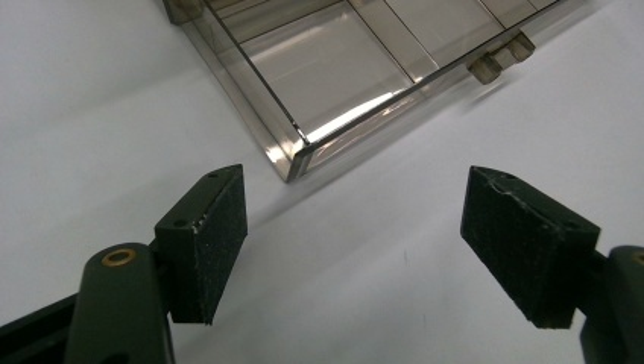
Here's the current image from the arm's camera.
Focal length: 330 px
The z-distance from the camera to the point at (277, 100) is 11 centimeters.
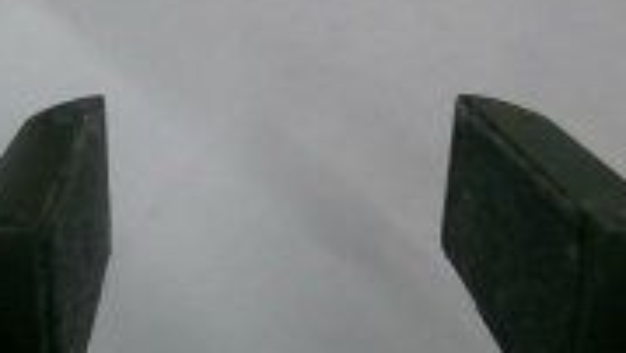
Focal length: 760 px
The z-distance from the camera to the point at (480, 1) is 16 centimeters.
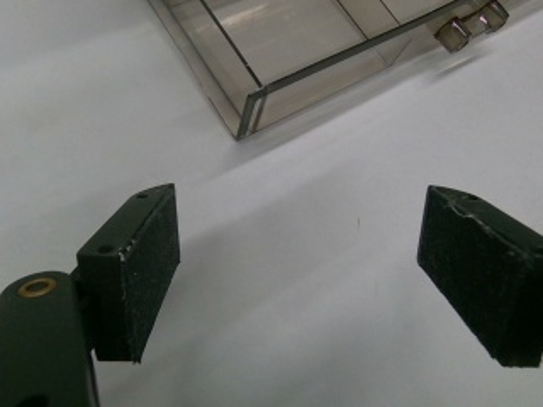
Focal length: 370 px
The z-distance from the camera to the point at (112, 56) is 14 centimeters.
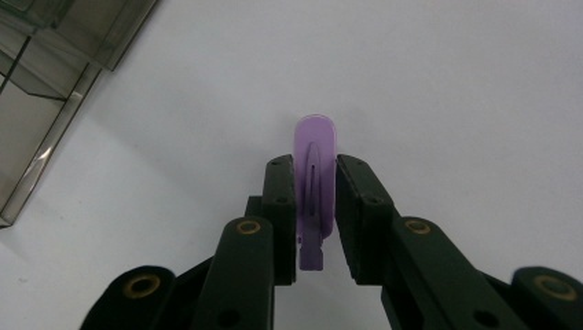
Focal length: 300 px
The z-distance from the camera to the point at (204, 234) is 13 centimeters.
